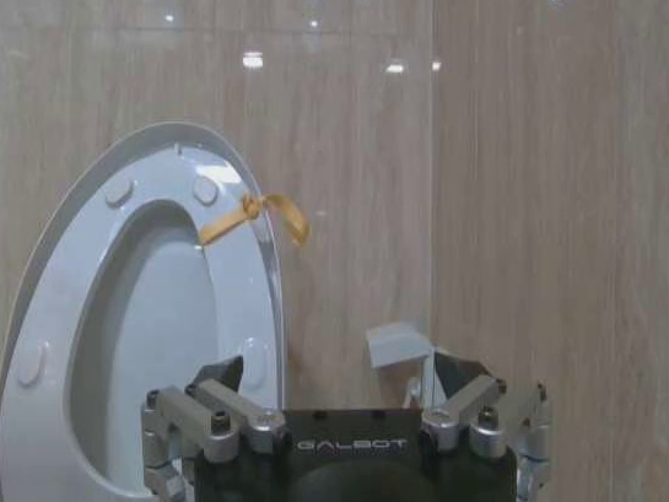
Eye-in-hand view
**Is it the case that pixel (314, 390) lies farther from the camera than the raised lid near (145, 350)?**
Yes

**Depth estimate for pixel (16, 411), please. In mm, please.**
~512 mm

**What's the distance between the raised lid near (145, 350) and pixel (54, 501)? In mm, please.**
~176 mm

**the depth at pixel (614, 356)? In mm, please.**
~338 mm

